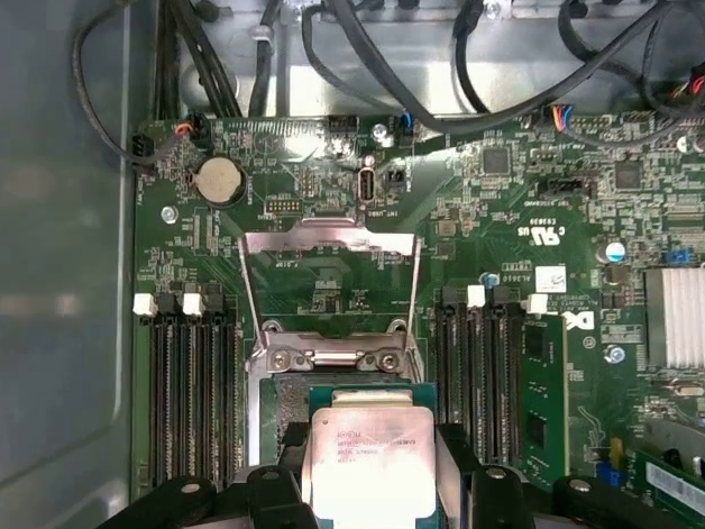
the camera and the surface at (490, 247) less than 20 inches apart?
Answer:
yes
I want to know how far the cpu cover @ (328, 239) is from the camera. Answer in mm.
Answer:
197
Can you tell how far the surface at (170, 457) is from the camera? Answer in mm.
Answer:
189
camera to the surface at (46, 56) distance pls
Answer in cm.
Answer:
14.8
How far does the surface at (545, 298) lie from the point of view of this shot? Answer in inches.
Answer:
6.8
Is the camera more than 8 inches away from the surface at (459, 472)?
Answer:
no
